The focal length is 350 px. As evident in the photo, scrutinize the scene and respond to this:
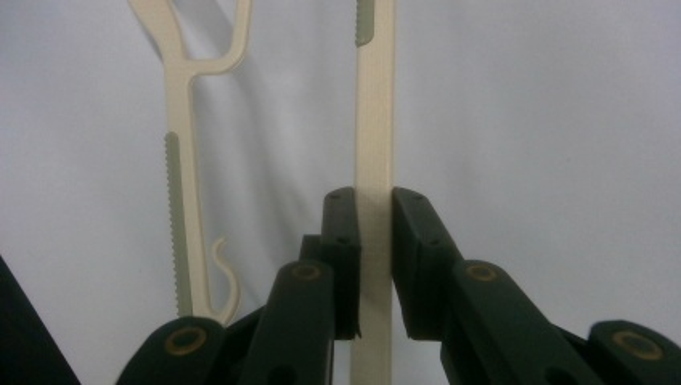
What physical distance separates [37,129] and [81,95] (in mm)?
27

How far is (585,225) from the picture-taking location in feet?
0.532

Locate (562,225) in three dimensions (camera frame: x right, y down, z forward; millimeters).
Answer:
(104, 15, 162)

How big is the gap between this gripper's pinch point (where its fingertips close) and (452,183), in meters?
0.069

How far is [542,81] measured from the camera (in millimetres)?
163

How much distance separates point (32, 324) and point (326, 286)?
0.187 meters

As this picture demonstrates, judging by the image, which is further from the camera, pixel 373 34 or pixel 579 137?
pixel 579 137

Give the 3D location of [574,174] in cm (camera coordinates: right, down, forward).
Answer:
(11.0, -0.9, 16.3)

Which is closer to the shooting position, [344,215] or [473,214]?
[344,215]

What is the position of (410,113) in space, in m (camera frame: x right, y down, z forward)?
(0.033, -0.038, 0.165)

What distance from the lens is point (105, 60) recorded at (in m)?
0.170

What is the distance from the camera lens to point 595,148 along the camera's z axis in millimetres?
162

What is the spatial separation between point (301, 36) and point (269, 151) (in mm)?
58

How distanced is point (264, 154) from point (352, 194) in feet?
0.285

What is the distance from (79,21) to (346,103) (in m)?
0.138

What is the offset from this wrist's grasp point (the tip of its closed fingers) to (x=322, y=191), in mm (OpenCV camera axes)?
(-17, -7, 54)

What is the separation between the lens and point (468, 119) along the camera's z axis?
0.539 ft

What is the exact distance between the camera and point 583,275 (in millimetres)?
162

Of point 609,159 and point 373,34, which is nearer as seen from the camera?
point 373,34

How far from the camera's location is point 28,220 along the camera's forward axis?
17.1 cm

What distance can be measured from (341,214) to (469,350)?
4.0 centimetres

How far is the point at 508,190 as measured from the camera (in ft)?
0.536

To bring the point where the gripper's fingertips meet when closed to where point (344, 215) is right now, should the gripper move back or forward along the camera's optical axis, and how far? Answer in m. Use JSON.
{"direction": "back", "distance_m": 0.029}

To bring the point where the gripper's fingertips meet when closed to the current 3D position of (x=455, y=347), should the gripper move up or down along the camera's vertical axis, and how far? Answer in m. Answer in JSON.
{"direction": "down", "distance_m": 0.023}

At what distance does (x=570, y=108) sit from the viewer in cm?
16.3
